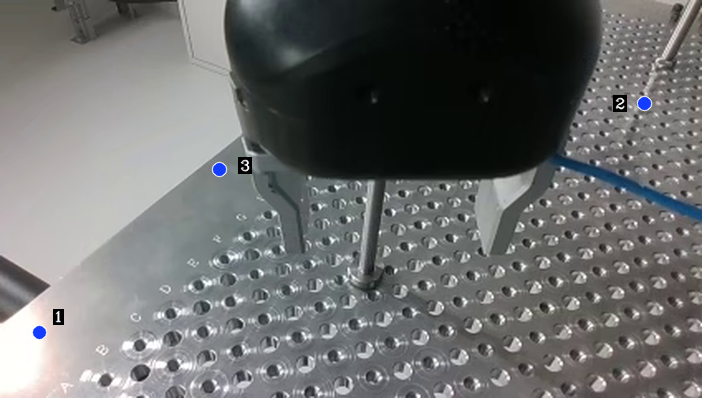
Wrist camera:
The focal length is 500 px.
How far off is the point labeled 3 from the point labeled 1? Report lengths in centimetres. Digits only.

13.6

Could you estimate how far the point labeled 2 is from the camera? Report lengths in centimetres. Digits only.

41.7

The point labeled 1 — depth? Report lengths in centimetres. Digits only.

23.5

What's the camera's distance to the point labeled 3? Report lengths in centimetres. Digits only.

32.5

